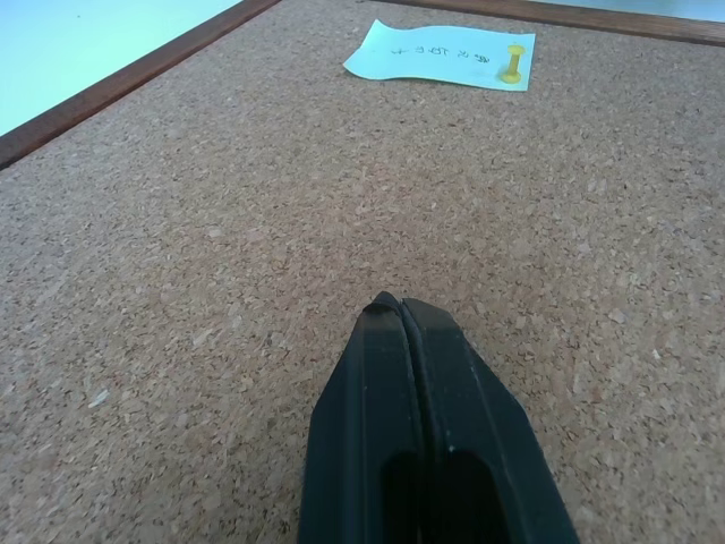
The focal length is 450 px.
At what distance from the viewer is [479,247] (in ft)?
0.394

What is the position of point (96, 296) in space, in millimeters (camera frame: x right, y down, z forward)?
(-72, 6, 118)

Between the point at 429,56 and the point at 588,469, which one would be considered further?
the point at 429,56

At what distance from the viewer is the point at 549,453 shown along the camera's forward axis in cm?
8.5

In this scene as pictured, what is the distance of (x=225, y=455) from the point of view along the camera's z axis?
0.293ft

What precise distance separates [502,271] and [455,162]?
0.047 meters

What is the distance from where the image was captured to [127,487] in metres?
0.086

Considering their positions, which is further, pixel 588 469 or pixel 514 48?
pixel 514 48

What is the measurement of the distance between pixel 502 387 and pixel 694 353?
56 mm

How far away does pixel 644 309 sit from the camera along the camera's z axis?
0.104 meters

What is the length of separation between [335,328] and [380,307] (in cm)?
1.6

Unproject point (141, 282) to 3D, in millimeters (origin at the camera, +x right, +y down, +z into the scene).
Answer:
(-61, 2, 120)

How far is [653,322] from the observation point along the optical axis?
0.102 meters

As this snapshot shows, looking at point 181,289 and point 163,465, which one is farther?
point 181,289

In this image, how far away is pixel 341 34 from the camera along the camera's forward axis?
216mm

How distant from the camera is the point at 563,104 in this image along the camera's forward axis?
0.162 m

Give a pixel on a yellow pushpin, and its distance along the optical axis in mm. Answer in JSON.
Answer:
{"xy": [515, 64], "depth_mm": 176}

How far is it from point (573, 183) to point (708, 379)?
0.216 ft
